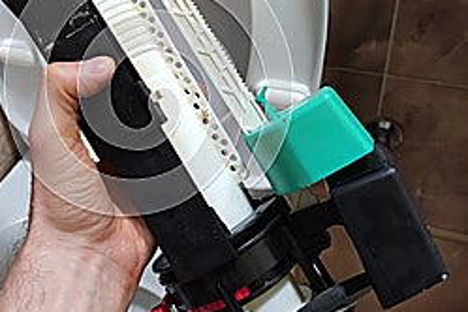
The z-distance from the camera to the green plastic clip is 54.3 centimetres.
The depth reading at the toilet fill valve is 54.5 centimetres.
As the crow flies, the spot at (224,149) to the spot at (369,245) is 10.2 centimetres.
